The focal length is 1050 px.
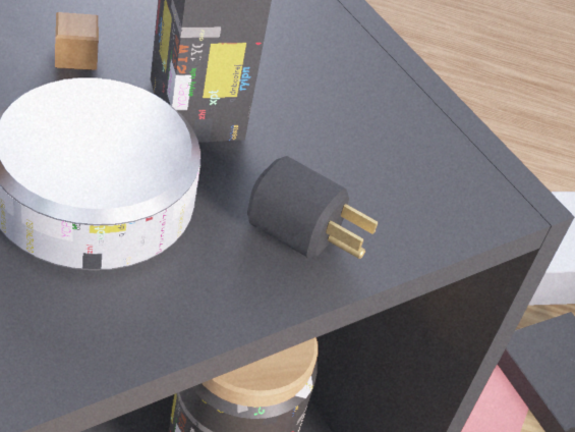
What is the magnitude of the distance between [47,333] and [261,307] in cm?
8.4

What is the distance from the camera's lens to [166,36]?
1.524ft

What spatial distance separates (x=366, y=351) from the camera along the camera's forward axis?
0.67 m

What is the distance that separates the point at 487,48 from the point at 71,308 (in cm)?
216.4

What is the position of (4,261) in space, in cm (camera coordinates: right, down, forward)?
(-11.2, 1.8, 41.8)

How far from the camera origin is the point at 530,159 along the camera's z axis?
7.207 ft

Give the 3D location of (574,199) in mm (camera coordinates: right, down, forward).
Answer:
(253, -15, 915)

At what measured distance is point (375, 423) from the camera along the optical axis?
2.240 feet

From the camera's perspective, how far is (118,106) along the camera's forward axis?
1.443 feet

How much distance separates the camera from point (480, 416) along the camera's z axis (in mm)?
789

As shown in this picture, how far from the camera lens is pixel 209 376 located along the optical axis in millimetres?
412

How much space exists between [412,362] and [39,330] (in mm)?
285

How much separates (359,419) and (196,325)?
1.029 ft

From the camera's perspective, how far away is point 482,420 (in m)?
0.79

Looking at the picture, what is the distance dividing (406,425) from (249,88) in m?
0.28

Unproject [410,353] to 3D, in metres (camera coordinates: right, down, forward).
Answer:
(0.074, 0.082, 0.622)

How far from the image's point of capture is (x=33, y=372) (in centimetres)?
38.4
